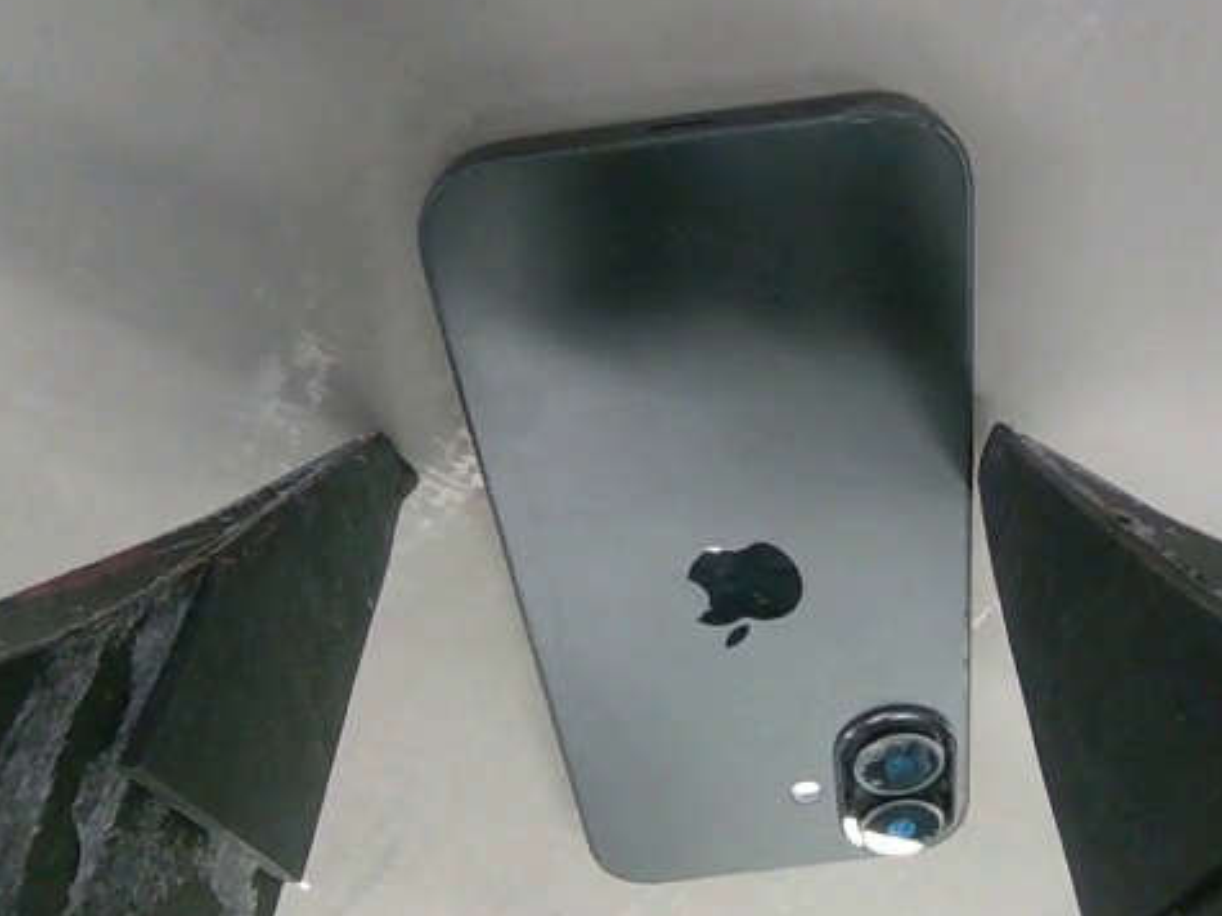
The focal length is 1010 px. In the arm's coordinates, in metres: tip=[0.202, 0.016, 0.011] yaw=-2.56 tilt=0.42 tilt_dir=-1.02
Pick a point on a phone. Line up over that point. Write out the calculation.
Phone: pixel (703, 315)
Where the gripper would land: (687, 453)
Gap right in the image ~ 0.002 m
Gap up in the image ~ 0.024 m
Image right, in the arm's axes = (cos(yaw), sin(yaw)) = (cos(-2.56), sin(-2.56)) = (-0.836, -0.549)
Image up, in the arm's axes = (-sin(yaw), cos(yaw)) = (0.549, -0.836)
Move = gap right * image right + gap up * image up = 0.002 * (-0.836, -0.549) + 0.024 * (0.549, -0.836) = (0.012, -0.021) m
Goal = tip + move = (0.202, 0.016) + (0.012, -0.021) = (0.214, -0.005) m
Distance to move = sqrt(0.012**2 + (-0.021)**2) = 0.024 m
Already lined up (within 0.02 m)? 0.024 >= 0.02, so no
